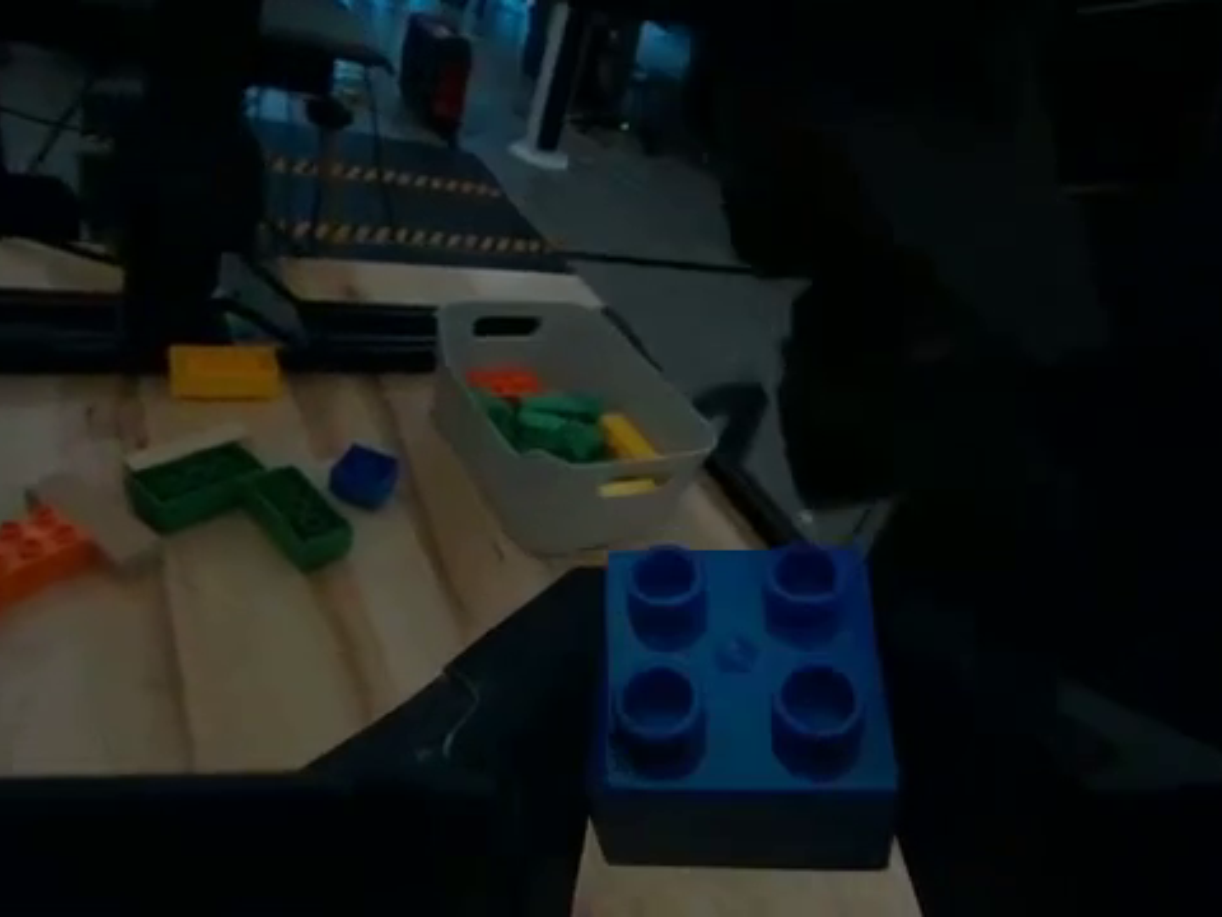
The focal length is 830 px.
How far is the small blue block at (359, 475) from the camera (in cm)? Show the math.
Physical span ~ 3.8 cm
Edges: (332, 466), (392, 486)
Apparent span = sqrt((392 - 332)**2 + (486 - 466)**2) = 63 px
Distance = focal length * physical span / apparent span = 830 * 3.8 / 63 = 50.1 cm
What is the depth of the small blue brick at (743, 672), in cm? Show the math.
Physical span ~ 3.4 cm
Edges: (743, 551), (743, 864)
Apparent span = 864 - 551 = 313 px
Distance = focal length * physical span / apparent span = 830 * 3.4 / 313 = 9.0 cm
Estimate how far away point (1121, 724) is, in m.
0.066
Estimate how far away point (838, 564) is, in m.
0.095
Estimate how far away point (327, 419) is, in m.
0.576
